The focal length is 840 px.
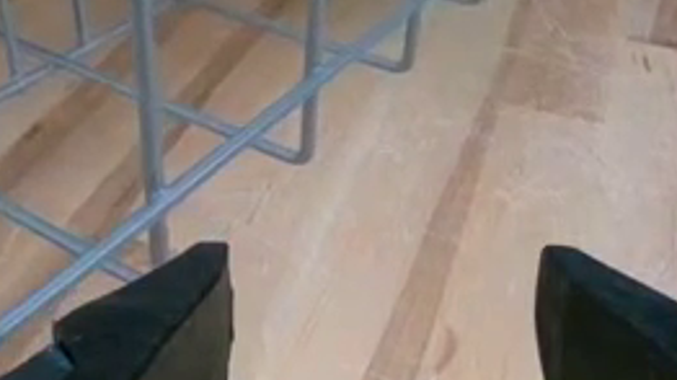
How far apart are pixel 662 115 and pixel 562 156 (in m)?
0.059

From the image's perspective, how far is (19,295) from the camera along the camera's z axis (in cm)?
26.0

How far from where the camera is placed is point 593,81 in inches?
14.71

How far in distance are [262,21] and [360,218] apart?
5.40 inches

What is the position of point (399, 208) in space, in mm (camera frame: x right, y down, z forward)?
(21, 6, 302)

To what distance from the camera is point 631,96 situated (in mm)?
367

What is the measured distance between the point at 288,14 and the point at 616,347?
33.9 cm

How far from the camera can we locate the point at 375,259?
0.925ft

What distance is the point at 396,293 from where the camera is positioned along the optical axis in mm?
272

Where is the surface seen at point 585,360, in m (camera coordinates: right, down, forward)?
(0.026, 0.018, 0.090)

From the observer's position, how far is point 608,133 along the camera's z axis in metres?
0.345

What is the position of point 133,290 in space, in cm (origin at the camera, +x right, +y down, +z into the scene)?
(-2.2, 1.1, 9.0)

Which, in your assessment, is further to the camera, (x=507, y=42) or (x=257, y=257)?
(x=507, y=42)

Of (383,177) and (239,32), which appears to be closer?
(383,177)

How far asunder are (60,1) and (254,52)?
4.21 inches

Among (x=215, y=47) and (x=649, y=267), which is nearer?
(x=649, y=267)

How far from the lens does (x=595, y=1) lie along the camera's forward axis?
432mm

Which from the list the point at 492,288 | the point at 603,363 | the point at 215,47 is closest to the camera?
the point at 603,363

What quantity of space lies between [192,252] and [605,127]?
10.96 inches

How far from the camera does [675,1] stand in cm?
43.7

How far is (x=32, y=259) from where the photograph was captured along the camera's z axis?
272mm

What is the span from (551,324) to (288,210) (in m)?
0.202

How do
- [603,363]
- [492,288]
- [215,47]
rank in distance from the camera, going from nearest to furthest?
[603,363]
[492,288]
[215,47]
